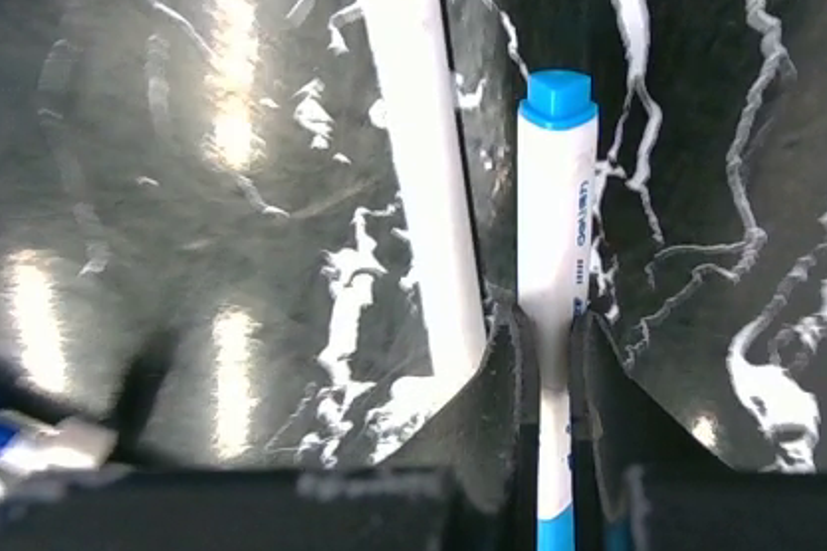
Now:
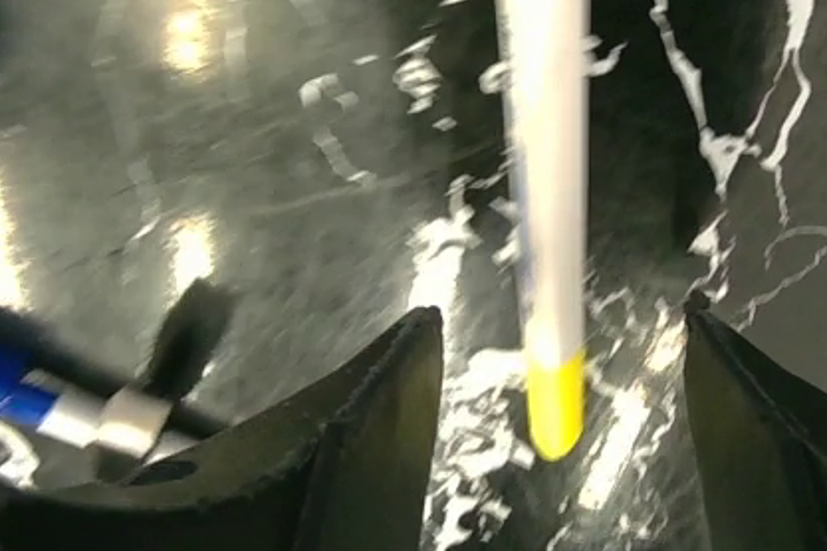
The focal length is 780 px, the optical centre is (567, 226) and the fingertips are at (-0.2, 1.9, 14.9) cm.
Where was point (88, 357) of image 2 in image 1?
[50, 394]
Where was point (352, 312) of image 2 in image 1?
[279, 341]
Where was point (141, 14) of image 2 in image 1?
[78, 71]
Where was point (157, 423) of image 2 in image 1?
[101, 449]
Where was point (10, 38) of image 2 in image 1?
out of view
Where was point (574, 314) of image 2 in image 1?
[473, 336]
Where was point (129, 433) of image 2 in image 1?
[73, 456]
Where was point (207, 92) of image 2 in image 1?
[137, 138]
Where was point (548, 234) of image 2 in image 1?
[439, 259]
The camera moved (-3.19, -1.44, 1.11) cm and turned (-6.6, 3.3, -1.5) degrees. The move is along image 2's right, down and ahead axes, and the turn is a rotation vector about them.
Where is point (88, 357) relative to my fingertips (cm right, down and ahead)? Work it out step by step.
In image 1: (50, 394)
Lens distortion: small
Corrected for the turn = (50, 394) rotated by (6.6, -3.3, 1.5) degrees = (-11, 292)
Shift in x = -11 − 88 = -99 px
Pixels from centre = -11 − 567 = -578 px
Depth = (focal length × move right − pixels from centre × move ahead) / shift = (780 × (-3.19) − (-578) × 1.11) / (-99) = (-2488.2 − (-641.58)) / (-99) = -1846.62 / (-99) = 18.7 cm
Right of the camera = (x − centre x) × depth / focal length = (88 − 567) × 18.7 / 780 = -11.5 cm
Down from the camera = (y − centre y) × depth / focal length = (357 − 226) × 18.7 / 780 = 3.1 cm
Offset = (right, down, depth) − fingertips = (-11.5, 3.1, 18.7) − (-0.2, 1.9, 14.9) = (-11.3, 1.2, 3.8) cm
Would closing now pinch that exact spot? no
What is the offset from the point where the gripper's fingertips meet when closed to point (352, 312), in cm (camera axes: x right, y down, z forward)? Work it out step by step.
In image 1: (279, 341)
Lens distortion: small
Corrected for the turn = (279, 341) rotated by (6.6, -3.3, 1.5) degrees = (228, 244)
Shift in x = 228 − 352 = -124 px
Pixels from centre = 228 − 567 = -339 px
Depth = (focal length × move right − pixels from centre × move ahead) / shift = (780 × (-3.19) − (-339) × 1.11) / (-124) = (-2488.2 − (-376.29)) / (-124) = -2111.91 / (-124) = 17.0 cm
Right of the camera = (x − centre x) × depth / focal length = (352 − 567) × 17.0 / 780 = -4.7 cm
Down from the camera = (y − centre y) × depth / focal length = (312 − 226) × 17.0 / 780 = 1.9 cm
Offset = (right, down, depth) − fingertips = (-4.7, 1.9, 17.0) − (-0.2, 1.9, 14.9) = (-4.5, 0.0, 2.1) cm
Would closing now pinch that exact spot? maybe
